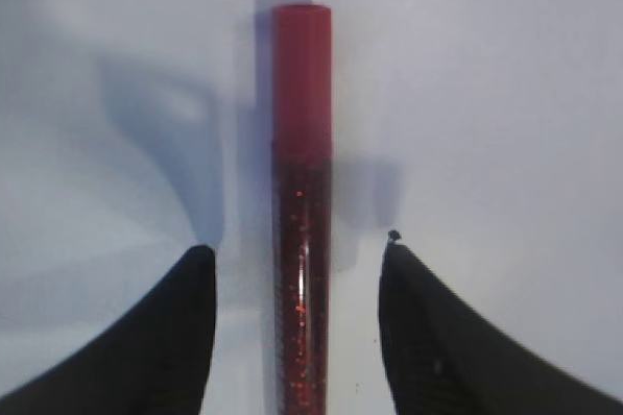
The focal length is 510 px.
[INFO] fingertips to the red glitter glue tube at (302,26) (mm): 59
